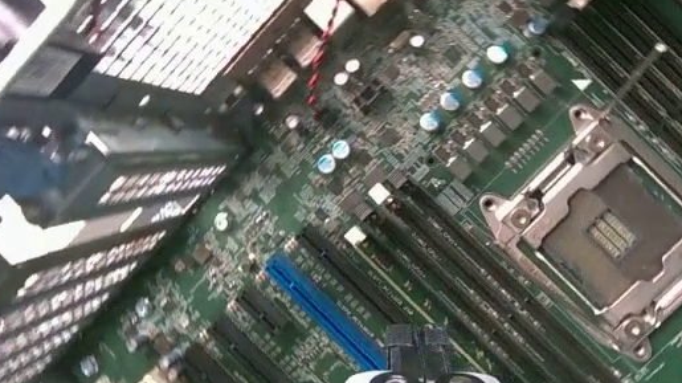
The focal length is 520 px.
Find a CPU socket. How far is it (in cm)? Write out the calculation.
Position in the image: (608, 229)
Opposite edges: (551, 297), (672, 169)
Span in the image = √((672 − 551)² + (297 − 169)²) = 176 px
Physical span ≈ 7.8 cm
Depth = focal length × physical span / span in the image = 520 × 7.8 / 176 = 23.0 cm
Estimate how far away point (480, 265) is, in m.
0.24
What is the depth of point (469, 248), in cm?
23.4
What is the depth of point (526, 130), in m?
0.23
